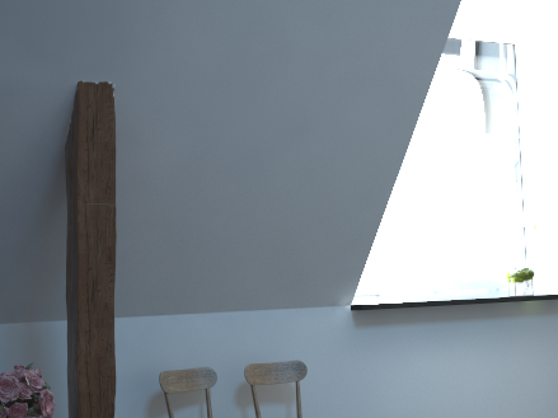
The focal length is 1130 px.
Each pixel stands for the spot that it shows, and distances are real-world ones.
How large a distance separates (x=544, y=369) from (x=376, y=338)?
1136 mm

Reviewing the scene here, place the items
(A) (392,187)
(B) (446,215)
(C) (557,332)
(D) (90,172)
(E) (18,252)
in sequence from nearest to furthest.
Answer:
(D) (90,172) → (E) (18,252) → (A) (392,187) → (C) (557,332) → (B) (446,215)

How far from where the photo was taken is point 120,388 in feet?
17.2

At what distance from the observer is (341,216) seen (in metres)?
5.42

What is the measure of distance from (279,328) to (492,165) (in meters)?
17.7

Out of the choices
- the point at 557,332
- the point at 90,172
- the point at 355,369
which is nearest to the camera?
the point at 90,172

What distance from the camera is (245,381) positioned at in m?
5.52

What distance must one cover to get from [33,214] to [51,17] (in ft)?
2.89

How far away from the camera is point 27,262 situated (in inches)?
193

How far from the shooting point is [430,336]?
19.7ft

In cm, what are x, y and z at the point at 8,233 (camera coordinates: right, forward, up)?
(-110, 479, -10)

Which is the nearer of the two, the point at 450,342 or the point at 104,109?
the point at 104,109

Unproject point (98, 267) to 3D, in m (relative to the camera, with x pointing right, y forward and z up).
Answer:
(-0.71, 4.57, -0.24)

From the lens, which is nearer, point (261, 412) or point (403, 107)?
point (403, 107)

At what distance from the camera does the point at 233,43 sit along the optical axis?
464cm

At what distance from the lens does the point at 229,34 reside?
4609mm

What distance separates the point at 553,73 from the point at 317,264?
2.04 metres

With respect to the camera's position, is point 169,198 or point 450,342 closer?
point 169,198

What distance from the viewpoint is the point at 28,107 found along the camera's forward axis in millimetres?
4483

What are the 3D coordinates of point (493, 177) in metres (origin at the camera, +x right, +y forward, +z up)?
(4.35, 22.67, 0.65)

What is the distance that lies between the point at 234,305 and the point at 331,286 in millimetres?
511

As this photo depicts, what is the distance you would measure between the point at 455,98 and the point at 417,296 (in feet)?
20.4

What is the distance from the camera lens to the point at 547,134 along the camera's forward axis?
260 inches
